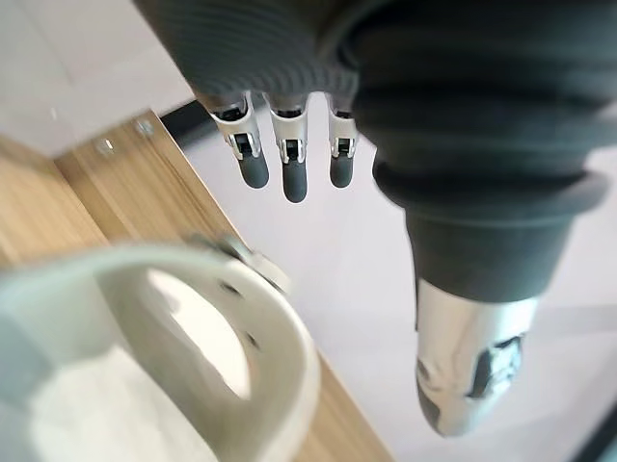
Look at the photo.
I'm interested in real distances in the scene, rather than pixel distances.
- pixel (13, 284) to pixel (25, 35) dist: 220 mm
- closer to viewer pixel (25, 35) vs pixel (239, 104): Pixel (239, 104)
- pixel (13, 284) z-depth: 97 mm
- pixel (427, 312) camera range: 73 mm
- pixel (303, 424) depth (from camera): 159 mm
